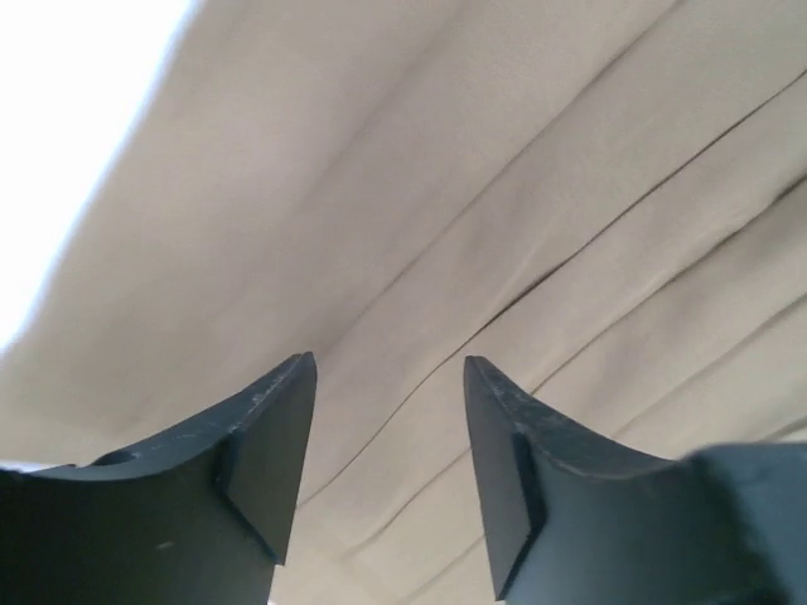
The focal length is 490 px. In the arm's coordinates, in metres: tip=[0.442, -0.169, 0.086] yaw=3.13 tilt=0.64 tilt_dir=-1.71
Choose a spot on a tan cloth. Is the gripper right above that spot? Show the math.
Tan cloth: at (394, 188)
Going straight down, the gripper lands at: (376, 305)
Gap right in the image ≈ 0.008 m
Gap up in the image ≈ 0.049 m
Image right, in the arm's axes = (cos(yaw), sin(yaw)) = (cos(3.13), sin(3.13)) = (-1.000, 0.012)
Image up, in the arm's axes = (-sin(yaw), cos(yaw)) = (-0.012, -1.000)
Move = gap right × image right + gap up × image up = 0.008 × (-1.000, 0.012) + 0.049 × (-0.012, -1.000) = (-0.009, -0.049) m
Target = tip + move = (0.442, -0.169) + (-0.009, -0.049) = (0.433, -0.218) m
Length of the move = √((-0.009)² + (-0.049)²) = 0.050 m
Lined up (within 0.02 m)? 0.050 ≥ 0.02, so no
